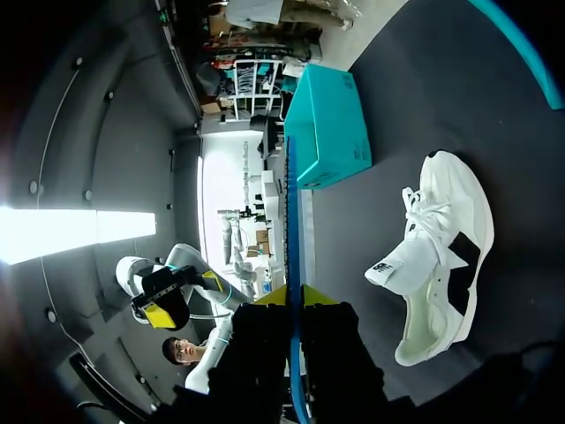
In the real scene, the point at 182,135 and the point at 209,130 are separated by 0.840 metres, point to point.
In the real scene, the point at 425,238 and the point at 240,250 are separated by 2.492 metres, point to point.
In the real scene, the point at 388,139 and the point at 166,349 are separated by 1.652 metres, point to point.
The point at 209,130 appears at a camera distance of 4.163 metres.
